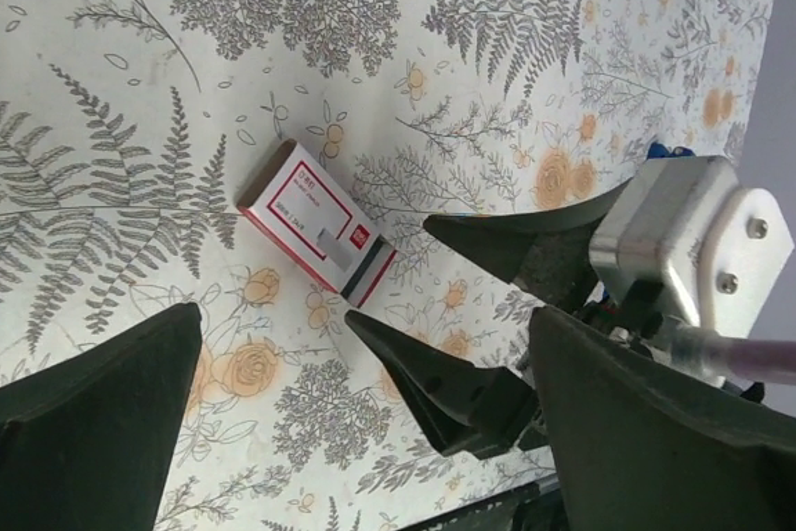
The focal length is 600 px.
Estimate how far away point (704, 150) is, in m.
0.589
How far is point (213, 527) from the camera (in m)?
0.279
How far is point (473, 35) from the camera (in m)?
0.338
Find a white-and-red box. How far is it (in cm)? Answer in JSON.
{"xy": [292, 202], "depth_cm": 26.5}
